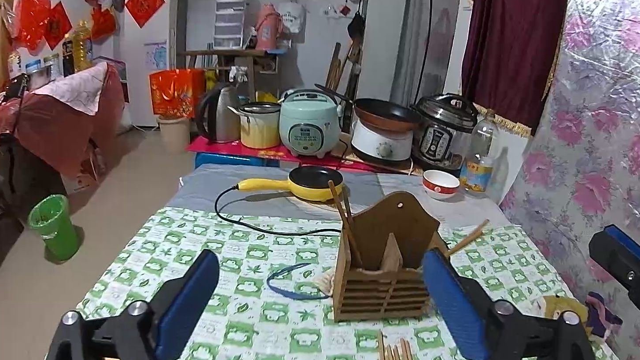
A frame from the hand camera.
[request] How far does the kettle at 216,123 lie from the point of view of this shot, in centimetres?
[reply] 97.0 cm
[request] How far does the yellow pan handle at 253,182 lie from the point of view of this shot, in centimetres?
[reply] 67.8 cm
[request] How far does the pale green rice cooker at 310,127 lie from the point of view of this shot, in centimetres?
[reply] 86.2 cm
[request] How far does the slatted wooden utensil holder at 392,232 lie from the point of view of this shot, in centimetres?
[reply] 36.8 cm
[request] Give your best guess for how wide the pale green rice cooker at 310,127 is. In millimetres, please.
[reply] 203 mm
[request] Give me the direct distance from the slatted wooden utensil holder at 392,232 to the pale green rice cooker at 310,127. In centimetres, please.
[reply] 56.7 cm
